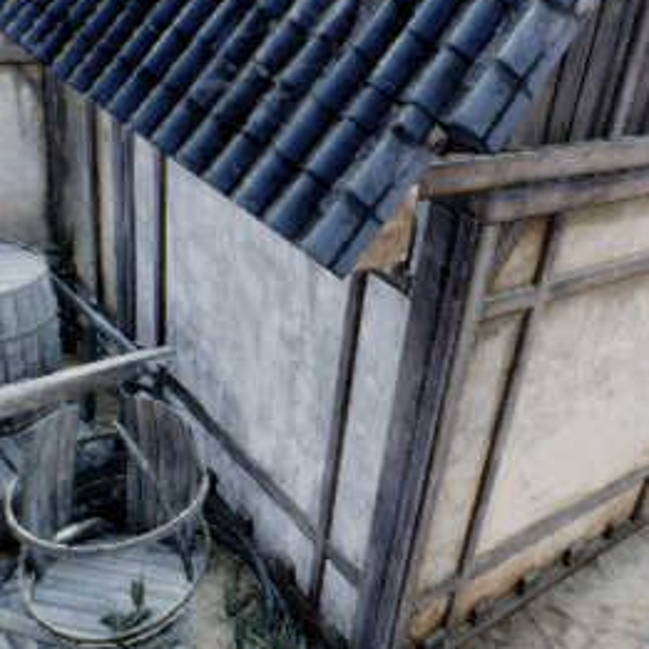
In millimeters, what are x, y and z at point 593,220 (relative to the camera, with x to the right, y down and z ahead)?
(1228, -469, 3489)

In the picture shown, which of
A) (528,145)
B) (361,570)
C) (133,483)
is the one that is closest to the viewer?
(528,145)

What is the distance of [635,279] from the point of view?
399 centimetres

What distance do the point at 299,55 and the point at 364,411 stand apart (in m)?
1.80

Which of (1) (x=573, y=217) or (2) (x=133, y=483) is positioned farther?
(2) (x=133, y=483)

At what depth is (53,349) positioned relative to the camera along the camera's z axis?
235 inches

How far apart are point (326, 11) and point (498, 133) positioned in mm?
946

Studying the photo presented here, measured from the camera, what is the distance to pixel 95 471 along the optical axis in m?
5.34

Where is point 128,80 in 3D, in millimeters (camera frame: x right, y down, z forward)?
(-738, -943, 3302)

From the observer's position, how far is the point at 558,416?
418 cm

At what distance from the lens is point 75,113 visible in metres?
6.11

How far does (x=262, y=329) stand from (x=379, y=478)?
1179 millimetres

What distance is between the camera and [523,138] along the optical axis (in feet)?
9.82

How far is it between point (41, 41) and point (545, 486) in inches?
135

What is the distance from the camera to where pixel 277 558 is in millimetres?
4956

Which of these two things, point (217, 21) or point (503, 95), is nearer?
point (503, 95)

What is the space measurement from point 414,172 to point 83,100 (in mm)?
4252

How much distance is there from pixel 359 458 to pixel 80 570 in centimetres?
209

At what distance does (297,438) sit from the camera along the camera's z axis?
4.53 m

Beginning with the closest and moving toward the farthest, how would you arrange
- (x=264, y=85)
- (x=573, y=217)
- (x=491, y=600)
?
(x=264, y=85) < (x=573, y=217) < (x=491, y=600)

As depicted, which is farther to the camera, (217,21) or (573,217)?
(573,217)

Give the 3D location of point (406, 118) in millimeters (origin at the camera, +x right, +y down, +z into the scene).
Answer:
(247, -582, 2280)

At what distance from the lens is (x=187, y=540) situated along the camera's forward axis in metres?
5.10
